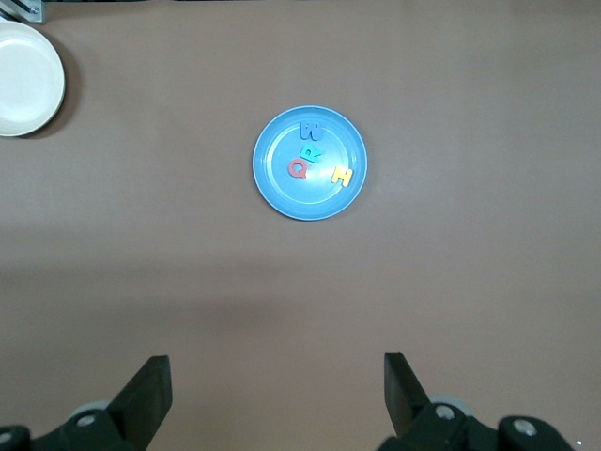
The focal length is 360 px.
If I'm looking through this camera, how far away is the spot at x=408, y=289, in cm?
roughly 65.4 centimeters

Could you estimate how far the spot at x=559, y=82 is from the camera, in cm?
roughly 63.6 centimeters

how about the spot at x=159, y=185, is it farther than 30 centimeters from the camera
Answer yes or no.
yes

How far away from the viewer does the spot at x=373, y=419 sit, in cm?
roughly 66.2 centimeters

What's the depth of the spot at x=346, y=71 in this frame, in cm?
roughly 64.5 centimeters

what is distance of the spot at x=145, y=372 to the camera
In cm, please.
roughly 13.3 centimeters

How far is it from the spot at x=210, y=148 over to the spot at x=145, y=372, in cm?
roughly 56.8 centimeters

